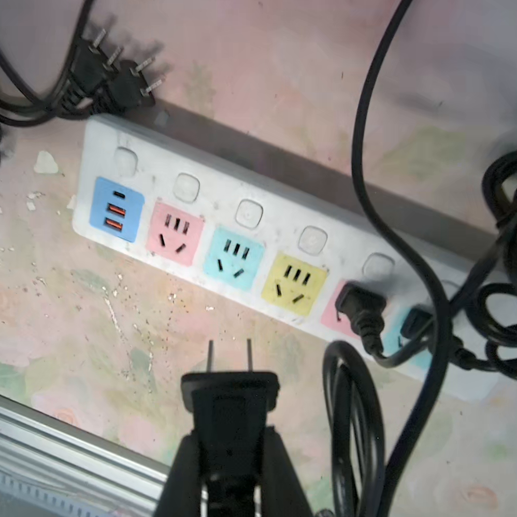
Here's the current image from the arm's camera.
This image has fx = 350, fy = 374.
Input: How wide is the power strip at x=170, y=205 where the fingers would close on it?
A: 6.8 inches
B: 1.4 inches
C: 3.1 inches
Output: C
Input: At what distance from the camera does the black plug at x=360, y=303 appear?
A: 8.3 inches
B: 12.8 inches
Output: A
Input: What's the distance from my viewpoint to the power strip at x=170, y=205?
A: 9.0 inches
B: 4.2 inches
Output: A
